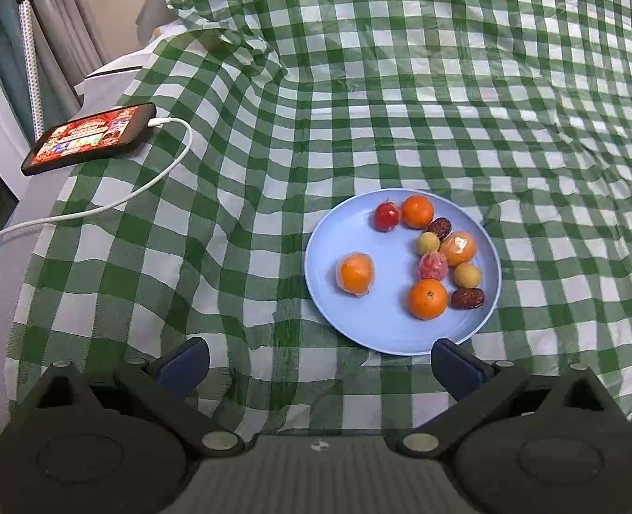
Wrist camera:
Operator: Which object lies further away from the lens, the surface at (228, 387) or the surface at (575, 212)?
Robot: The surface at (575, 212).
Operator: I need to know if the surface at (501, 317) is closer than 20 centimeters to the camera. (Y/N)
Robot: N.
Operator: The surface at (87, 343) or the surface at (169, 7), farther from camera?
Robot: The surface at (169, 7).
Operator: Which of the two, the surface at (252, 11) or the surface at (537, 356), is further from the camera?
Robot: The surface at (252, 11).
